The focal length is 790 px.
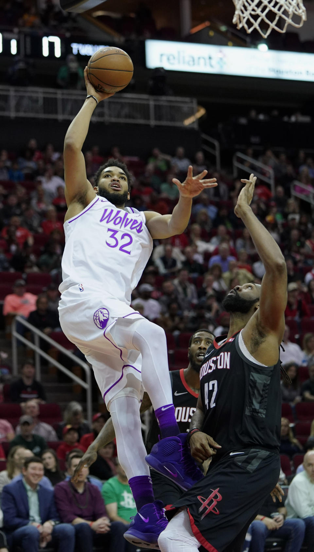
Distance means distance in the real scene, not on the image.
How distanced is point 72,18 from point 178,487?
781 inches

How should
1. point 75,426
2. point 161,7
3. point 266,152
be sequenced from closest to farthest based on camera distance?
point 75,426 < point 266,152 < point 161,7

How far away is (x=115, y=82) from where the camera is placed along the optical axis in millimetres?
5023

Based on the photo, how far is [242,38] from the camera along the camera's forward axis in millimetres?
23578

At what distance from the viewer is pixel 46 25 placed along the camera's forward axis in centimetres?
2198

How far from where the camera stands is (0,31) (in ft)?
65.8

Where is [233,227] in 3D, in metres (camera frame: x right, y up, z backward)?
(1.71, 1.07, -17.67)

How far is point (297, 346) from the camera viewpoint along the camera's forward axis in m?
12.8

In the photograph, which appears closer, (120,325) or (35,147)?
(120,325)

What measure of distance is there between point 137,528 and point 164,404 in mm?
664

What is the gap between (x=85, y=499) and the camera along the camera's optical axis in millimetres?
8203

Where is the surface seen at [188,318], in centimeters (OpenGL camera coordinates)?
(52, -69, -1301)

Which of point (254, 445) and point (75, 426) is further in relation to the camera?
point (75, 426)

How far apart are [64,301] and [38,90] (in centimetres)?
1537

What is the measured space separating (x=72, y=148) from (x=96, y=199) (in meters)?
0.35

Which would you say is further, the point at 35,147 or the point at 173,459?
the point at 35,147

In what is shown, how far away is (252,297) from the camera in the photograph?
448cm

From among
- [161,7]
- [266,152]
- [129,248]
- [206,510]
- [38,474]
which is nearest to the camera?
[206,510]

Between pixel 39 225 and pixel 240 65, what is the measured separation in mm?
10852

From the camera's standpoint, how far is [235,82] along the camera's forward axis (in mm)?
23828

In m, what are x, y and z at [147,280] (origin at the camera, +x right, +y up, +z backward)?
(-0.17, -0.08, -13.44)

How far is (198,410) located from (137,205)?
11.2 m

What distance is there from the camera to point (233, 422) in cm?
420
